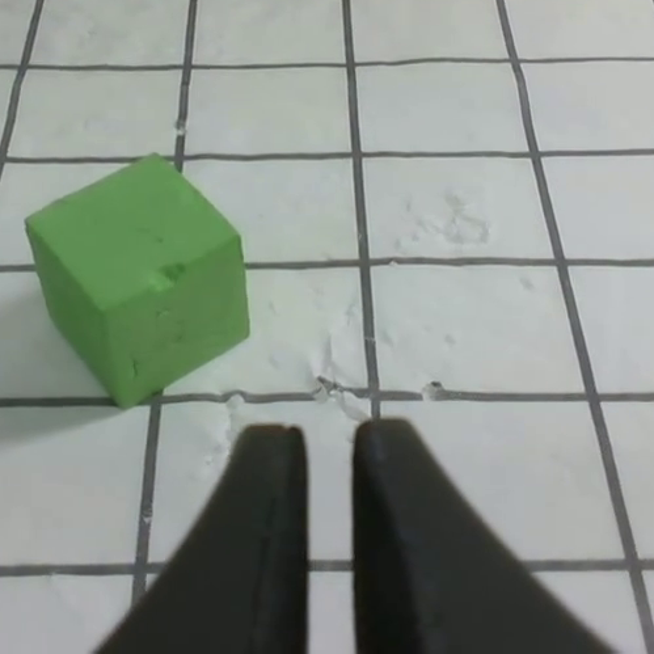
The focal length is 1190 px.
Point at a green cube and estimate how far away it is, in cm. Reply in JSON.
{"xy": [131, 239], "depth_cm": 24.9}
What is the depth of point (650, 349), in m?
0.27
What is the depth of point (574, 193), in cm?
30.8
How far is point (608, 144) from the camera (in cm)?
32.1
